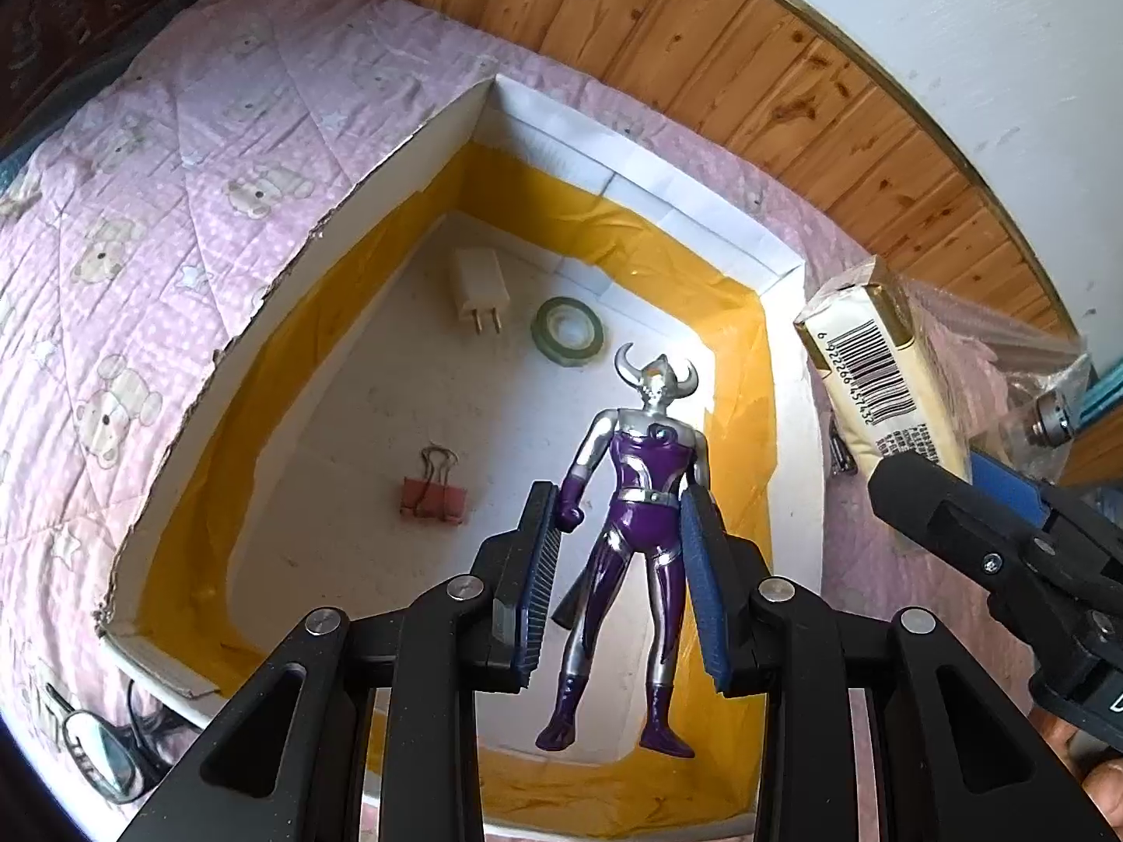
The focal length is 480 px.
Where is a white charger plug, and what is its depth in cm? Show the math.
Position in the image: (479, 290)
Endpoints: (455, 294), (506, 286)
Size in pixels = sqrt((506 - 455)**2 + (294 - 286)**2) = 52 px
Real size ~ 3.2 cm
Distance from the camera = focal length * real size / size in pixels = 480 * 3.2 / 52 = 29.5 cm
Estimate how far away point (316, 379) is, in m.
0.203
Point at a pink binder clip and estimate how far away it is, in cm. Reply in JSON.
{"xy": [432, 492], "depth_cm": 22.0}
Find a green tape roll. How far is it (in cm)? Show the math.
Position in the image: (568, 331)
Endpoints: (540, 305), (593, 357)
Size in pixels = sqrt((593 - 540)**2 + (357 - 305)**2) = 74 px
Real size ~ 4.8 cm
Distance from the camera = focal length * real size / size in pixels = 480 * 4.8 / 74 = 31.1 cm
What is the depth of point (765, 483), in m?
0.230
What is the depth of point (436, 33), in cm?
42.5
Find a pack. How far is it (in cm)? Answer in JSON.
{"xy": [872, 379], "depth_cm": 10.1}
